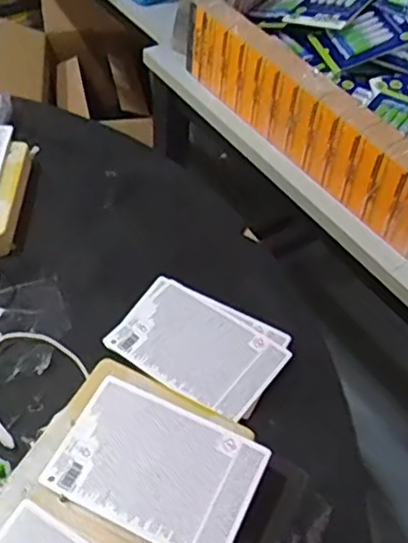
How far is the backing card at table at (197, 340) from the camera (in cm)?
67.9
